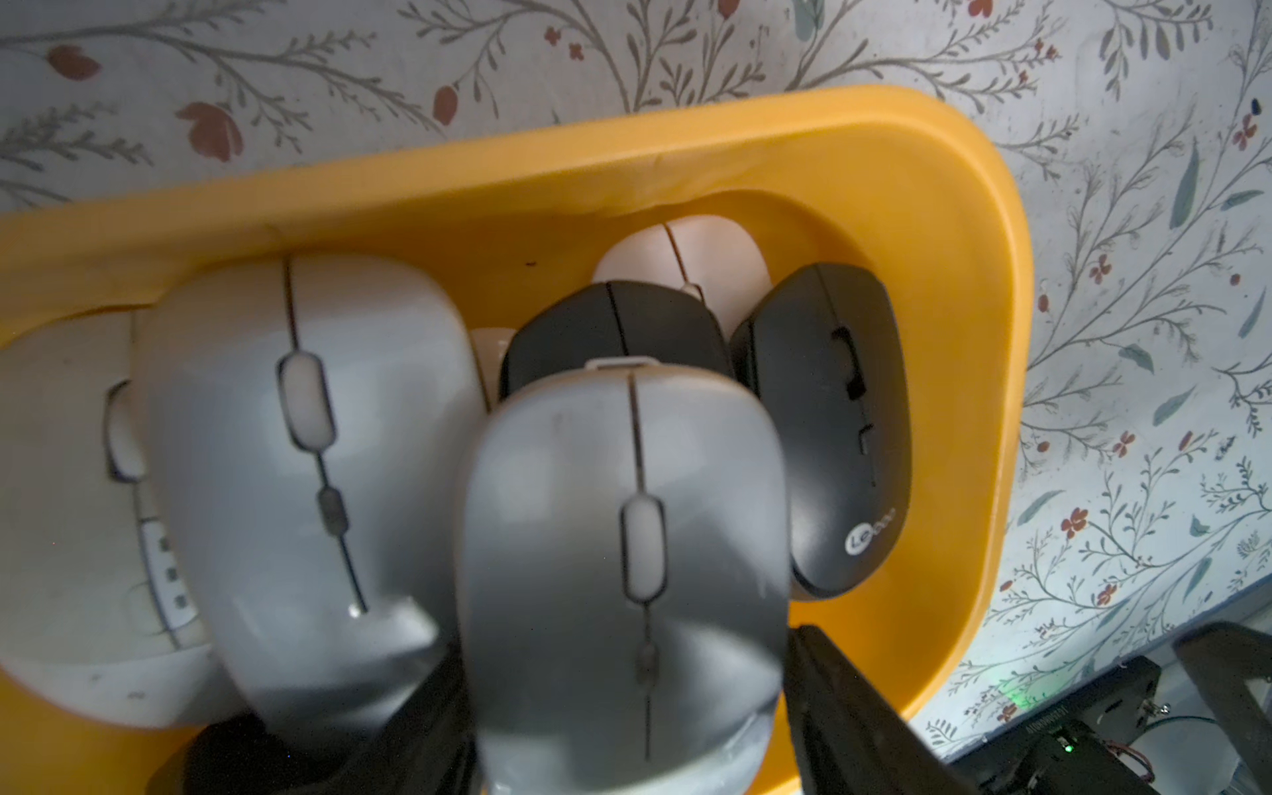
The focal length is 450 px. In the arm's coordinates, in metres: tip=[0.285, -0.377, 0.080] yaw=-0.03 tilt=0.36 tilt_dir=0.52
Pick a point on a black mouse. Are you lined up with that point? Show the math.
Black mouse: pixel (819, 362)
Where the gripper would land: (633, 648)
Offset right in the picture ≈ 0.050 m
Offset up in the picture ≈ 0.053 m
Picture right, in the arm's axes = (cos(yaw), sin(yaw)) = (cos(-0.03), sin(-0.03)) = (1.000, -0.030)
Picture up, in the arm's axes = (-sin(yaw), cos(yaw)) = (0.030, 1.000)
Move = offset right × picture right + offset up × picture up = 0.050 × (1.000, -0.030) + 0.053 × (0.030, 1.000) = (0.052, 0.051) m
New position = tip + move = (0.285, -0.377) + (0.052, 0.051) = (0.337, -0.326) m
Distance to move = √(0.052² + 0.051²) = 0.073 m
Lined up (within 0.02 m)? 0.073 ≥ 0.02, so no
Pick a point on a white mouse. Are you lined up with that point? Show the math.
White mouse: pixel (143, 633)
Where the gripper would land: (633, 648)
Offset right in the picture ≈ -0.094 m
Offset up in the picture ≈ 0.009 m
Picture right, in the arm's axes = (cos(yaw), sin(yaw)) = (cos(-0.03), sin(-0.03)) = (1.000, -0.030)
Picture up, in the arm's axes = (-sin(yaw), cos(yaw)) = (0.030, 1.000)
Move = offset right × picture right + offset up × picture up = -0.094 × (1.000, -0.030) + 0.009 × (0.030, 1.000) = (-0.094, 0.012) m
New position = tip + move = (0.285, -0.377) + (-0.094, 0.012) = (0.191, -0.365) m
Distance to move = √((-0.094)² + 0.012²) = 0.095 m
Lined up (within 0.02 m)? 0.095 ≥ 0.02, so no
